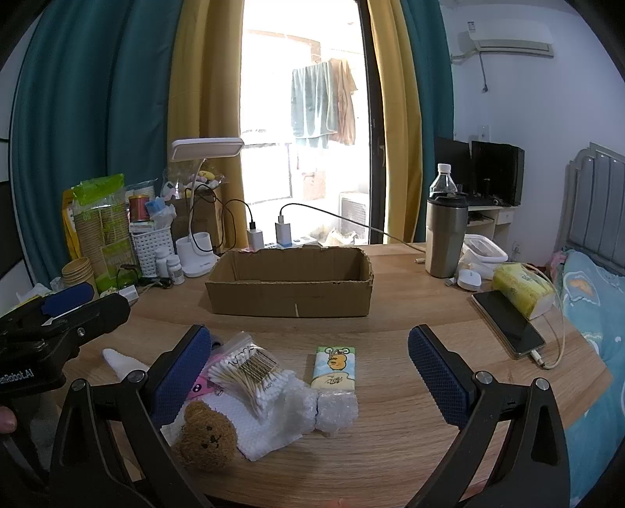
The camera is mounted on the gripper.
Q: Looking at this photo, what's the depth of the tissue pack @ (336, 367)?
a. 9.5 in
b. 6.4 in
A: a. 9.5 in
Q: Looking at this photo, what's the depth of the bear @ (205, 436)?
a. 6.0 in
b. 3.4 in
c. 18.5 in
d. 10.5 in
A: a. 6.0 in
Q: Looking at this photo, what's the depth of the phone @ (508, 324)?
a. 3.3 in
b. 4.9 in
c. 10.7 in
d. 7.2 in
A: c. 10.7 in
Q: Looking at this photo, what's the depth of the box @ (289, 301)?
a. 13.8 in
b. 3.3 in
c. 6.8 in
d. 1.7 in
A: a. 13.8 in
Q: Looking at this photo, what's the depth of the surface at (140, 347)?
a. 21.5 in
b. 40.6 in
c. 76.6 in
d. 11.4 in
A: d. 11.4 in
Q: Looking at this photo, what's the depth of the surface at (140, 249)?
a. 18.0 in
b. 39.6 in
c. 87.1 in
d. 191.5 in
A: a. 18.0 in
